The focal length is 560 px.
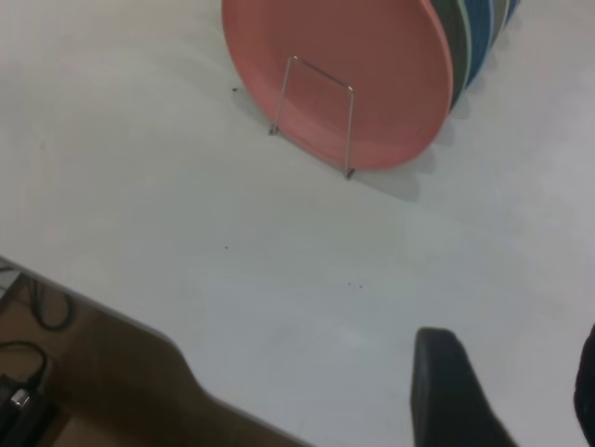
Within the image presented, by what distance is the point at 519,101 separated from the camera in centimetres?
56.3

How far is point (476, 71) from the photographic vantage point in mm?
448

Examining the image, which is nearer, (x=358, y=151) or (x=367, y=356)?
(x=367, y=356)

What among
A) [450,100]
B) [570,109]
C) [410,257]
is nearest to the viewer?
[450,100]

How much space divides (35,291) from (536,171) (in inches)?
44.86

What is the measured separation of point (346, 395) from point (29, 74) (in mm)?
411

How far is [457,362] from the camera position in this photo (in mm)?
107

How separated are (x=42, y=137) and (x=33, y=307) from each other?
2.946 feet

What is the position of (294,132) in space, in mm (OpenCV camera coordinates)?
(1, -87, 517)

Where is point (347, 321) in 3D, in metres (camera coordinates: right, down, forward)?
(0.042, 0.073, 0.440)

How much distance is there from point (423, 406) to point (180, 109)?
466 mm

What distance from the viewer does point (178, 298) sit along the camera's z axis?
0.441 meters

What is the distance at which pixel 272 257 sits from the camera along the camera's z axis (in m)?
0.462

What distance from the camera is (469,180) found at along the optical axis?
513 mm

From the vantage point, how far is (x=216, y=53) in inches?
22.35

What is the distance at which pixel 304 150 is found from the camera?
1.696ft
